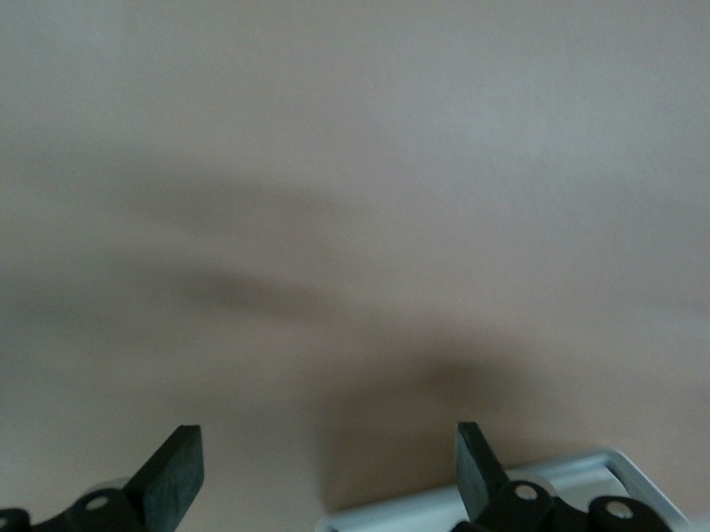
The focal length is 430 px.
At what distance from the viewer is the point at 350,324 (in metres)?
0.35

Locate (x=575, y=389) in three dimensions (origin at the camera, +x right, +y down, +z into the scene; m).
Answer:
(0.191, 0.105, 0.376)

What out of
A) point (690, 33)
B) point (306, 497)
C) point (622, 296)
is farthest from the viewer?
point (306, 497)

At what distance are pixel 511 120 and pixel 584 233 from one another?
0.11 m

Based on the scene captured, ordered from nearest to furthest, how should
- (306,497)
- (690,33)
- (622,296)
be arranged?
(690,33) → (622,296) → (306,497)

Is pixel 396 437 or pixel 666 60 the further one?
pixel 396 437

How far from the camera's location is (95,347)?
352 millimetres

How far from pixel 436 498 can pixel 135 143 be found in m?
0.39

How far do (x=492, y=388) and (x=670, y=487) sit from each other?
0.21 meters

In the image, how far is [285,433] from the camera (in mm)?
380

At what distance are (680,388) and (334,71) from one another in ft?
1.30

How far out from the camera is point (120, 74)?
296 mm

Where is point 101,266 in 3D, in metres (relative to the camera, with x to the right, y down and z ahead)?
(-0.201, -0.003, 0.334)

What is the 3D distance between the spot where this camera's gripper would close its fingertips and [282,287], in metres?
0.19

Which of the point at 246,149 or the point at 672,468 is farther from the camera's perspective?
the point at 672,468

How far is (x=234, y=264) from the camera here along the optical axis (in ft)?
1.10

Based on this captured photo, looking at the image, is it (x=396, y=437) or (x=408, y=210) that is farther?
(x=396, y=437)

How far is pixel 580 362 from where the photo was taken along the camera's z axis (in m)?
0.37

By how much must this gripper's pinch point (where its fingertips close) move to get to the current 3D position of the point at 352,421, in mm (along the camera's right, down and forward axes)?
(5, 71, 215)

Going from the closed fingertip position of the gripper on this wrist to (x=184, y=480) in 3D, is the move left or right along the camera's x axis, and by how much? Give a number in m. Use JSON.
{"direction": "left", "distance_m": 0.045}

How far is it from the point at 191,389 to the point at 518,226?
0.30m

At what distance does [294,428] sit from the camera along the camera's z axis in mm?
379

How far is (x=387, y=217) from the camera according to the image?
330mm

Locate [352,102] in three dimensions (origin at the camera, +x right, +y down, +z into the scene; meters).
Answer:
(-0.004, -0.120, 0.306)

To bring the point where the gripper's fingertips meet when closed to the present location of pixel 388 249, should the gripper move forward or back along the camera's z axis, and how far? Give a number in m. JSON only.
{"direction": "forward", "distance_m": 0.173}

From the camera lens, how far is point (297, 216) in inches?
12.90

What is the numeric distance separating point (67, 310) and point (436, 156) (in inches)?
12.43
